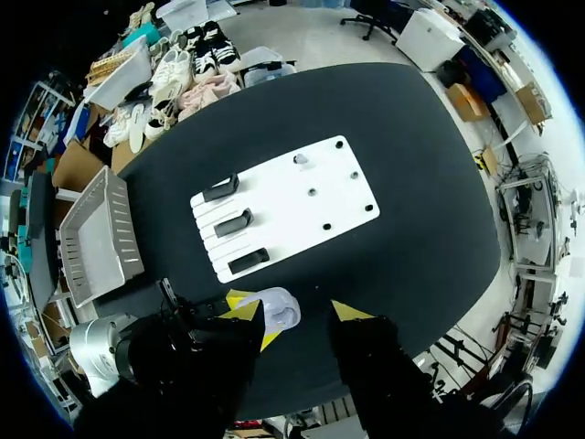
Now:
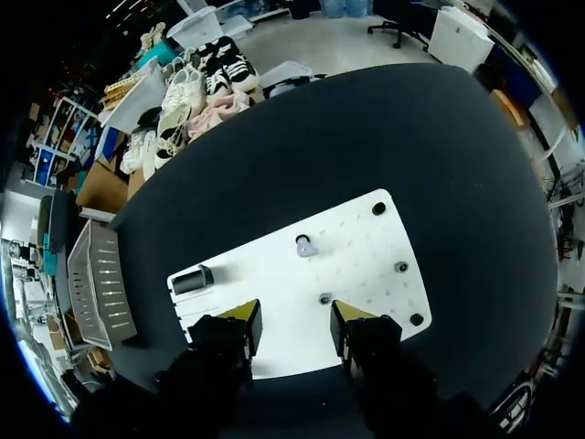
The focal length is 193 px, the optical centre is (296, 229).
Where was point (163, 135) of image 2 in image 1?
[157, 106]
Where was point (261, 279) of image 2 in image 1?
[271, 184]
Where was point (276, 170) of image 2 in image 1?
[277, 124]
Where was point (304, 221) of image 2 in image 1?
[297, 150]
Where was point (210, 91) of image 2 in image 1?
[200, 71]
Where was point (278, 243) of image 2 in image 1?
[280, 162]
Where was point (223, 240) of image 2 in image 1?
[241, 165]
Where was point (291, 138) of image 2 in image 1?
[286, 106]
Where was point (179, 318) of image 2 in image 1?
[199, 230]
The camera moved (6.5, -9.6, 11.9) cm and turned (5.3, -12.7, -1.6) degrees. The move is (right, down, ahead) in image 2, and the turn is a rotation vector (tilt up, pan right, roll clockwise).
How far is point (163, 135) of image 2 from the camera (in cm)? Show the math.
Match in image 1: (157, 106)
Lens distortion: too large to triangulate
Depth ≈ 46.0 cm
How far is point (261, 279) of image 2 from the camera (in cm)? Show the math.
Match in image 1: (271, 184)
Lens distortion: small
With the camera's turn undone = (271, 184) rotated by (-5.3, 12.7, 1.6) degrees = (315, 203)
Disparity in y = 203 - 279 = -76 px
Pixels from centre = 203 - 229 = -26 px
Depth = (focal length * move down - pixels from centre * move ahead) / disparity = (193 * (-9.6) - (-26) * 11.9) / (-76) = (-1852.8 - (-309.4)) / (-76) = -1543.4 / (-76) = 20.3 cm
